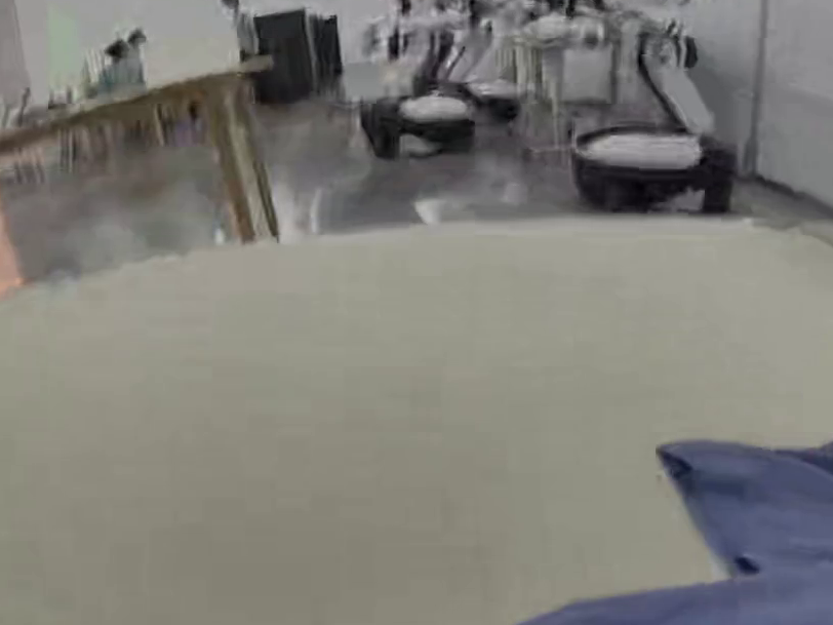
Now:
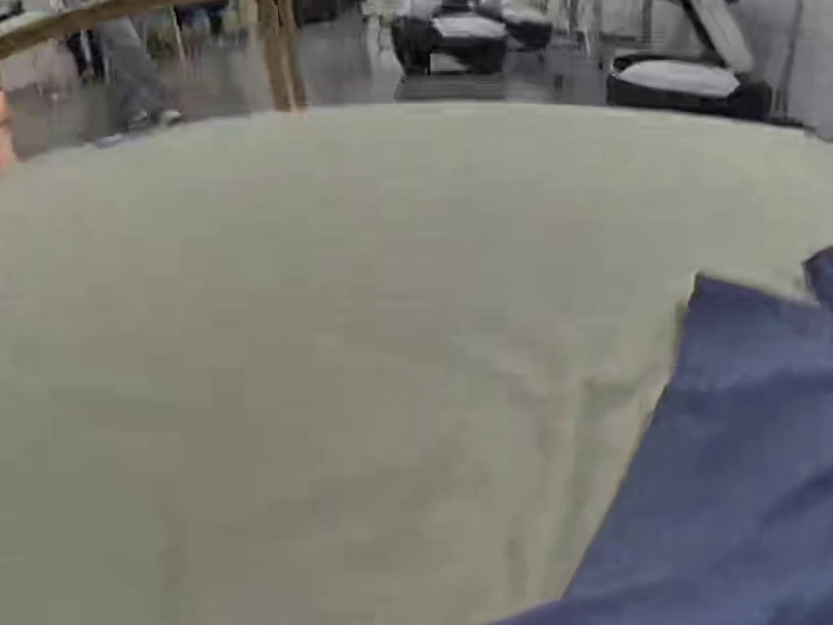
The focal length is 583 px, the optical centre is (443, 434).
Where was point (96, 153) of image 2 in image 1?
[42, 293]
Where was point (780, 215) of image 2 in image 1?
[722, 351]
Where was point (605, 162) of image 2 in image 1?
[535, 303]
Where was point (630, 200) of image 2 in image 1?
[553, 359]
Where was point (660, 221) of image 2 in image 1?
[581, 387]
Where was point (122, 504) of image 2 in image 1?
out of view
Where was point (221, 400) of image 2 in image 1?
out of view
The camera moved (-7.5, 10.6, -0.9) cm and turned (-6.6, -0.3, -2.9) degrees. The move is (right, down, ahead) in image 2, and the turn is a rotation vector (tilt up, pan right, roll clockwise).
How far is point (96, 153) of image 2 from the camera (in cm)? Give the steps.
Match in image 1: (42, 293)
Lens distortion: too large to triangulate
Depth ≈ 79.4 cm
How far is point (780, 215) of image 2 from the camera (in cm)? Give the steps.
Match in image 1: (722, 351)
Lens distortion: too large to triangulate
Depth ≈ 53.1 cm
